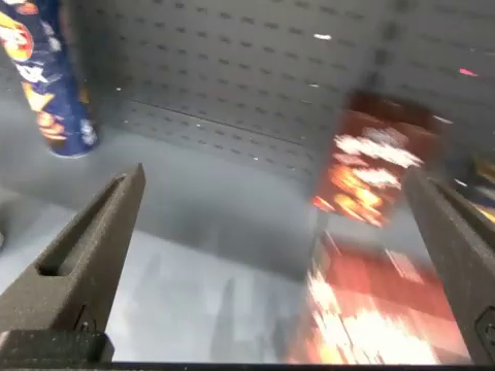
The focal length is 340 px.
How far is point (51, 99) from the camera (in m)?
0.409
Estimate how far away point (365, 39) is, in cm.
37.4
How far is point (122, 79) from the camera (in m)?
0.498
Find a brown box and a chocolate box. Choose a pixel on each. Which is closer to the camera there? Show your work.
Brown box: pixel (385, 139), depth ≈ 37.4 cm
Chocolate box: pixel (375, 321), depth ≈ 21.8 cm
Compare the depths: 21.8 < 37.4
Closer to the camera: chocolate box
